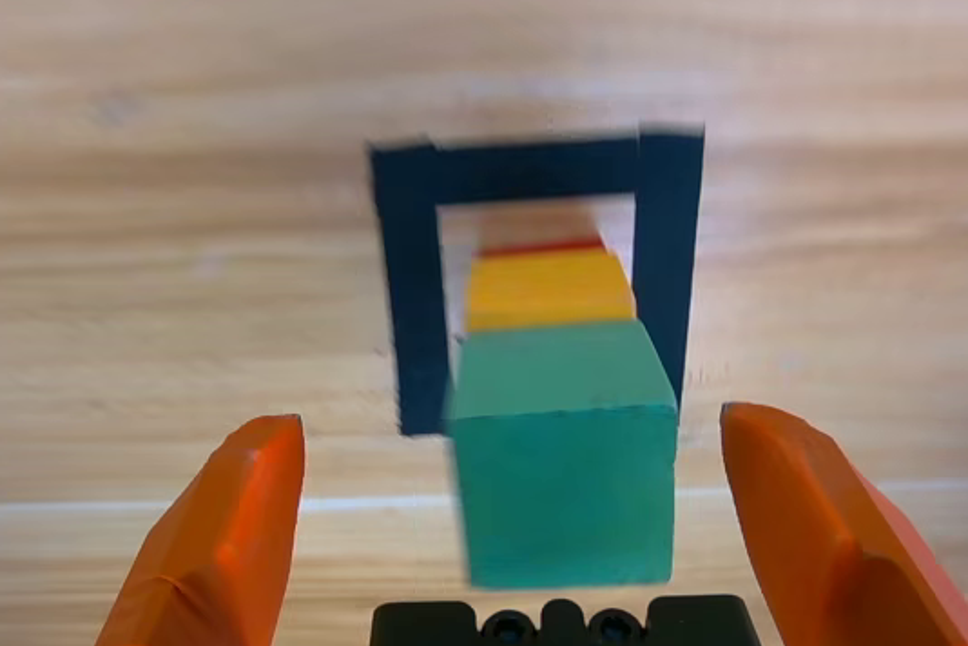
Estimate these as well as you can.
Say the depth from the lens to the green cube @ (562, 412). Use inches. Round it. 5 in
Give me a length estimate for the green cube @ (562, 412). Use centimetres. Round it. 6 cm
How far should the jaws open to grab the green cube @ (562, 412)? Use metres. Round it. 0.04 m
